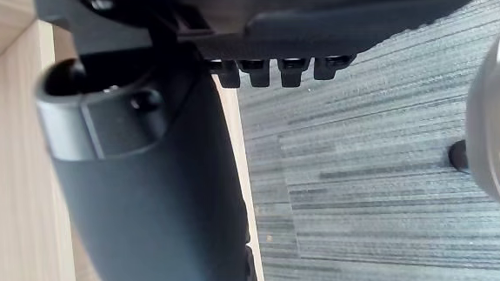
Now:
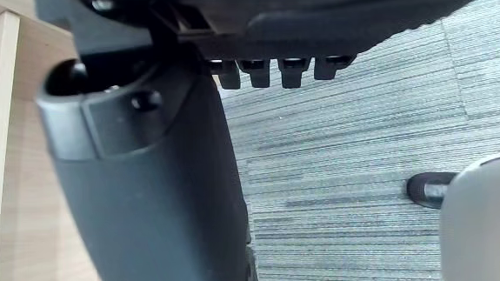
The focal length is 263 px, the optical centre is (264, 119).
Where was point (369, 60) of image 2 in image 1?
hidden
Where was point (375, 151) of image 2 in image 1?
[412, 119]
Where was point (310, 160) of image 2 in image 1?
[343, 132]
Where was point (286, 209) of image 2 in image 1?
[320, 180]
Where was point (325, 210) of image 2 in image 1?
[360, 181]
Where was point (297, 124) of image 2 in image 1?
[328, 95]
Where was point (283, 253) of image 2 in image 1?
[319, 222]
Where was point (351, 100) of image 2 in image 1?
[385, 65]
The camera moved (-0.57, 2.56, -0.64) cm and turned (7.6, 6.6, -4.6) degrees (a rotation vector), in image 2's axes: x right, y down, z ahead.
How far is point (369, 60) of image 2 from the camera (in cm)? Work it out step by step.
In image 1: hidden, so can't triangulate
Estimated depth ~ 62.1 cm
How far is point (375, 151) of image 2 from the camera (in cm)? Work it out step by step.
In image 1: (412, 119)
Lens distortion: small
With the camera's turn undone = (412, 119) rotated by (-7.6, -6.6, 4.6) degrees = (374, 163)
Shift in y = 163 - 151 = 12 px
Pixels from centre = 163 - 119 = 44 px
Depth = (focal length * move down - pixels from centre * move ahead) / shift = (263 * 2.56 - 44 * (-0.64)) / 12 = (673.28 - (-28.16)) / 12 = 701.44 / 12 = 58.5 cm
